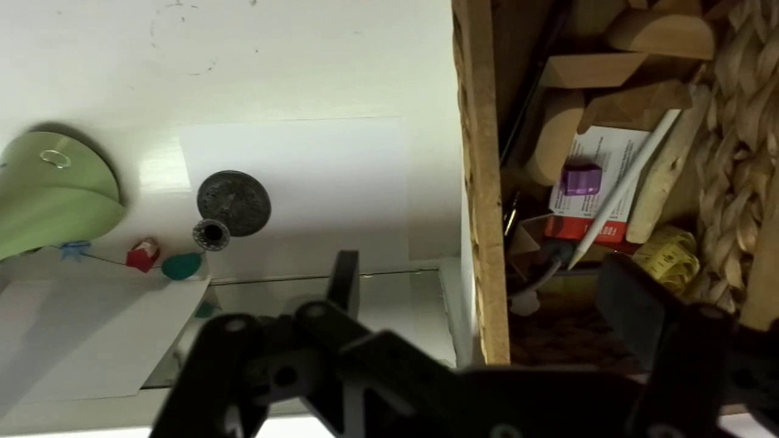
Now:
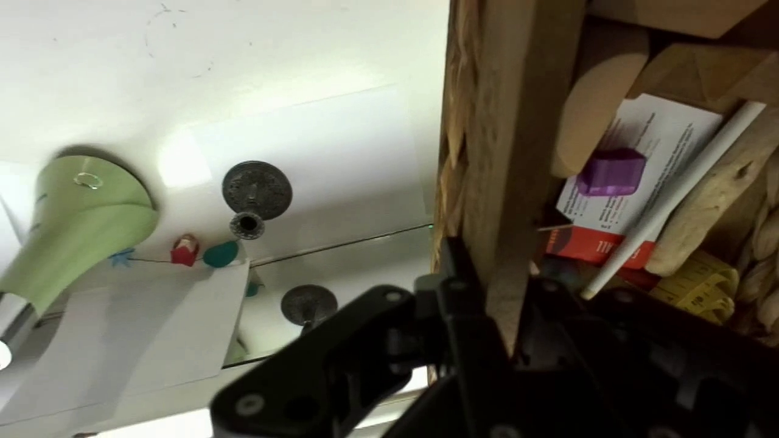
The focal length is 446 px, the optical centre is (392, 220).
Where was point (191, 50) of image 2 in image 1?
[194, 47]
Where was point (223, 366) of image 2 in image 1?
[142, 387]
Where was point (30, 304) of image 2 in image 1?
out of view
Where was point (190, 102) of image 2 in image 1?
[183, 99]
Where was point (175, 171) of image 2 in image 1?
[152, 169]
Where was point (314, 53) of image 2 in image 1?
[319, 72]
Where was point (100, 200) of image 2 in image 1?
[62, 180]
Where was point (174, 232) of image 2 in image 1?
[137, 233]
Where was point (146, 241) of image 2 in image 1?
[105, 237]
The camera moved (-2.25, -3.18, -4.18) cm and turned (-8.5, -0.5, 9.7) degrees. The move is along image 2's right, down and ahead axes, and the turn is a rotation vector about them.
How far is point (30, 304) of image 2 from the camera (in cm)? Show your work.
Same point in image 1: out of view, so can't triangulate
Estimated depth ≈ 44.3 cm
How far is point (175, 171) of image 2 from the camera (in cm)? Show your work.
Same point in image 1: (152, 169)
Lens distortion: small
Without the rotation = (152, 169) rotated by (8.5, 0.5, -9.7) degrees = (141, 143)
Parallax in x = 141 - 175 = -34 px
Pixels from centre = 141 - 392 = -251 px
Depth = (focal length × move right - pixels from centre × move ahead) / parallax = (446 × (-2.25) - (-251) × (-4.18)) / (-34) = (-1003.5 - 1049.18) / (-34) = -2052.68 / (-34) = 60.4 cm
